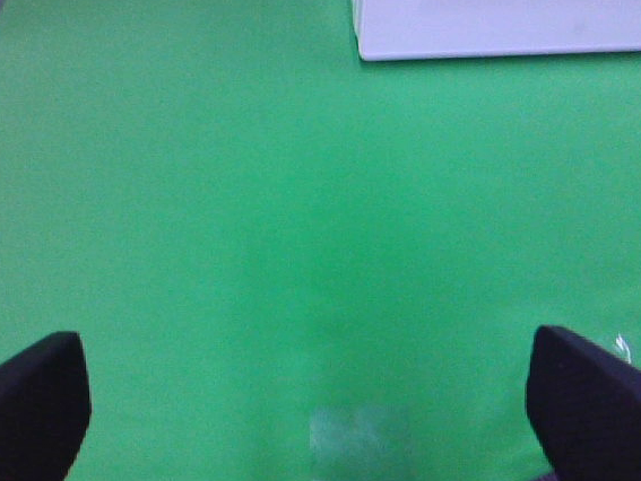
Question: What's the camera's distance to the spot at 631,59? Answer in a sentence.
Answer: Its depth is about 496 mm.

Question: The spot at 141,325 to the spot at 124,429, how far? Tell me briefly.
Answer: Best guess: 67 mm.

Question: Camera distance of the spot at 141,325? Tell me briefly.
Answer: 377 mm, roughly.

Question: For the log: distance between the spot at 81,418 and the spot at 205,2? Tell me briefly.
Answer: approx 513 mm

Question: Along the viewing direction, how far away is the spot at 124,429? Answer in a sentence.
Answer: It's 344 mm away.

Question: depth of the spot at 205,2 relative to the spot at 208,410, how much more
Tell me briefly.
Answer: 198 mm behind.

